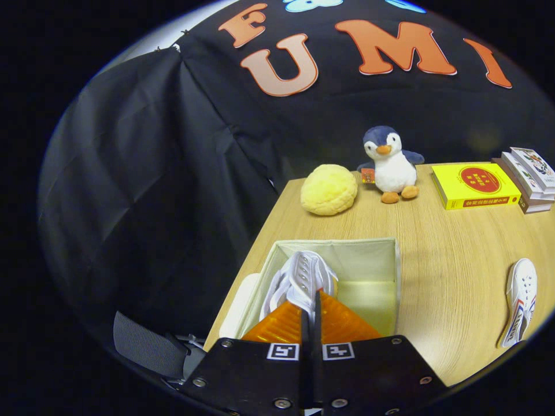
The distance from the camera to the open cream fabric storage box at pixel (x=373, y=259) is 24.1 cm.
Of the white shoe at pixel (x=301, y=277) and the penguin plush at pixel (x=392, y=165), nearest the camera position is the white shoe.
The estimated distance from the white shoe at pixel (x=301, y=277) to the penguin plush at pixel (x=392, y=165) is 41.6 cm.
